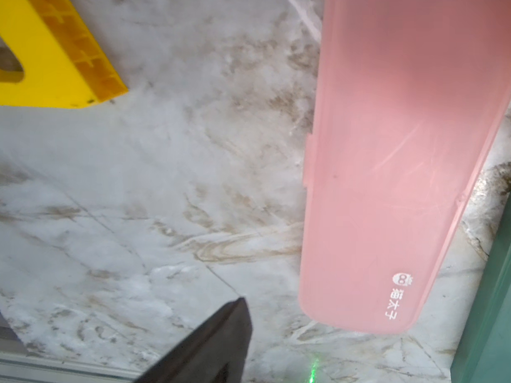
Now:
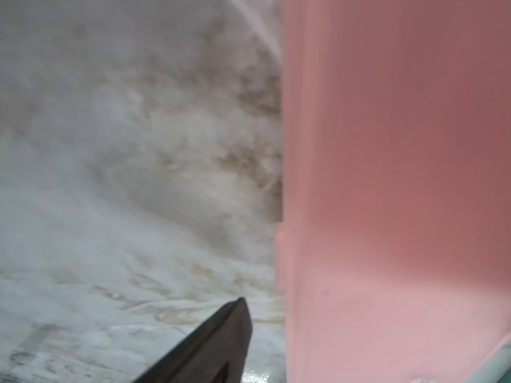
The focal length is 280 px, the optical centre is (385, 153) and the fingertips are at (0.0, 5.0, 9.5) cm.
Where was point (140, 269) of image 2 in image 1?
[195, 200]
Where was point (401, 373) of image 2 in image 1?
[385, 268]
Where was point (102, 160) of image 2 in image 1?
[196, 103]
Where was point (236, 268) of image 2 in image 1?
[267, 194]
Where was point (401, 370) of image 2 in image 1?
[385, 265]
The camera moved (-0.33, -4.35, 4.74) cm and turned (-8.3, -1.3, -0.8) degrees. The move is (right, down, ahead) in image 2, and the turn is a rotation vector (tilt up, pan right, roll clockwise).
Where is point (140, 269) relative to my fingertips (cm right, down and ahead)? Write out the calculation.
Match in image 1: (195, 200)
Lens distortion: small
Without the rotation = (195, 200) rotated by (8.3, 1.3, 0.8) degrees = (206, 156)
Shift in y = 156 − 269 = -113 px
Pixels from centre = 156 − 153 = 3 px
Depth = (focal length × move down − pixels from centre × move ahead) ÷ shift = (280 × (-4.35) − 3 × 4.74) ÷ (-113) = (-1218 − 14.22) ÷ (-113) = -1232.22 ÷ (-113) = 10.9 cm
Right of the camera ≈ -9.6 cm
Down from the camera ≈ 4.2 cm
From the fingertips = (right, down, depth) − fingertips = (-9.6, 4.2, 10.9) − (0.0, 5.0, 9.5) = (-9.6, -0.8, 1.4) cm
Would the fingertips close on that exact spot? no
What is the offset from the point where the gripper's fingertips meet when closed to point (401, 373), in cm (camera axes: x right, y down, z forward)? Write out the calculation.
Match in image 1: (385, 268)
Lens distortion: small
Without the rotation = (385, 268) rotated by (8.3, 1.3, 0.8) degrees = (390, 223)
Shift in y = 223 − 373 = -150 px
Pixels from centre = 223 − 153 = 70 px
Depth = (focal length × move down − pixels from centre × move ahead) ÷ shift = (280 × (-4.35) − 70 × 4.74) ÷ (-150) = (-1218 − 331.8) ÷ (-150) = -1549.8 ÷ (-150) = 10.3 cm
Right of the camera ≈ 0.6 cm
Down from the camera ≈ 7.6 cm
From the fingertips = (right, down, depth) − fingertips = (0.6, 7.6, 10.3) − (0.0, 5.0, 9.5) = (0.6, 2.6, 0.8) cm
Would the fingertips close on that exact spot? no
